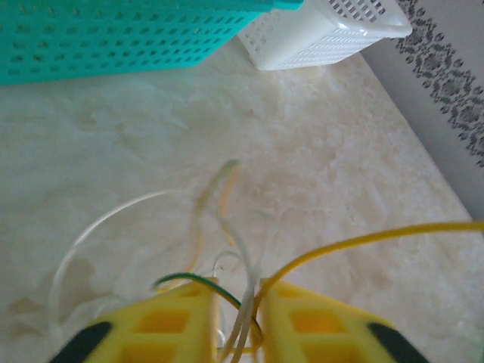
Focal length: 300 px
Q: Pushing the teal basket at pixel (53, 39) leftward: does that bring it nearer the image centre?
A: no
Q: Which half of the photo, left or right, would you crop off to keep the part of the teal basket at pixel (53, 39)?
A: right
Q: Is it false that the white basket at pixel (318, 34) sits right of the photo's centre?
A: no
